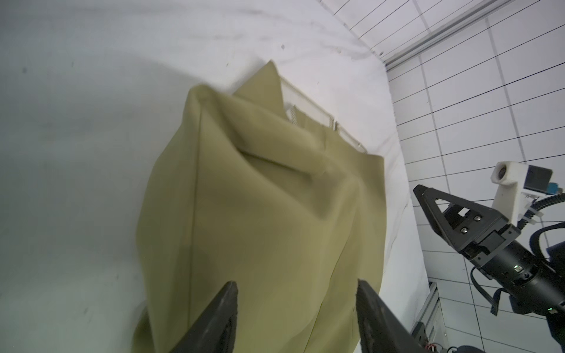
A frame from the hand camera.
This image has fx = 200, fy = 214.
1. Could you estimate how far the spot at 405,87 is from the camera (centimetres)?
about 68.6 cm
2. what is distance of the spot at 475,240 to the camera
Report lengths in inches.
about 10.3 in
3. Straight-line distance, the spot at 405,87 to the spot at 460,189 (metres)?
about 0.353 m
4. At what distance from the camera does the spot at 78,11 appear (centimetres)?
about 14.6 cm
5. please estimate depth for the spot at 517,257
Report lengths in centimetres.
about 26.0 cm
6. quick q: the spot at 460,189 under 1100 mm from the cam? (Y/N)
Y
